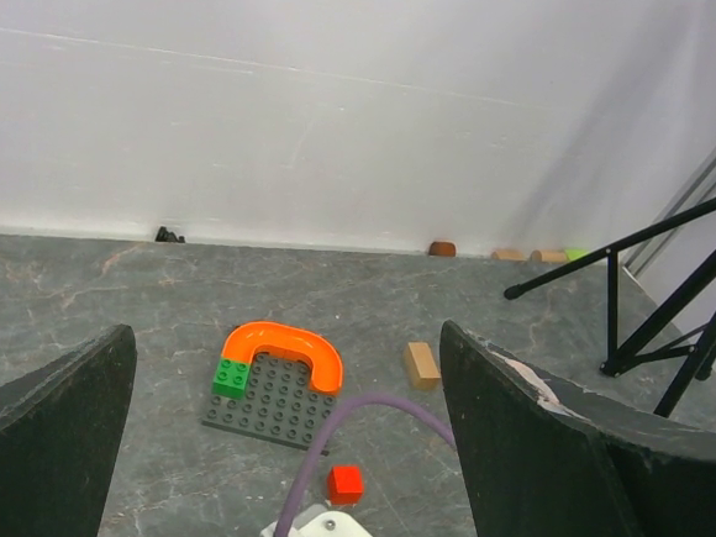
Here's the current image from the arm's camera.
Input: If the gripper needs to retreat from the green brick at pixel [232, 373], does it go right or left from the camera's viewpoint?
Output: Right
Input: Does a rightward nudge carry the green brick at pixel [232, 373] toward the centre or away from the centre of the image?
Output: Toward the centre
